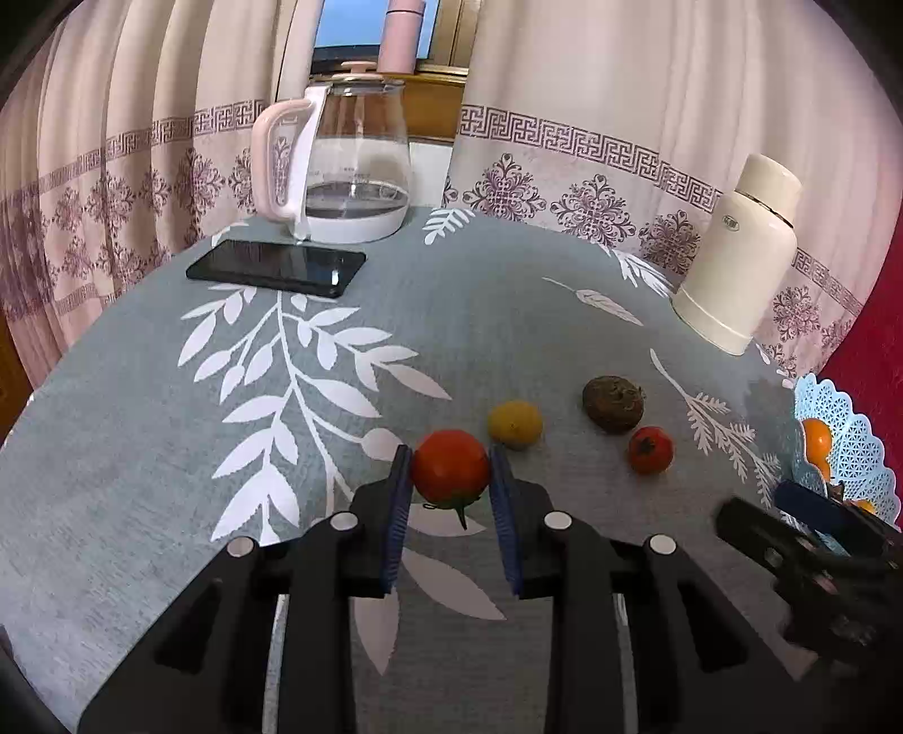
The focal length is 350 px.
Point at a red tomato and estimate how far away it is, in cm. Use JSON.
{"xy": [450, 464], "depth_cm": 11.0}
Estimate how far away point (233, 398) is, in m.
0.169
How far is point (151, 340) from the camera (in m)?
0.183
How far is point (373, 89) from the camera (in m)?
0.260
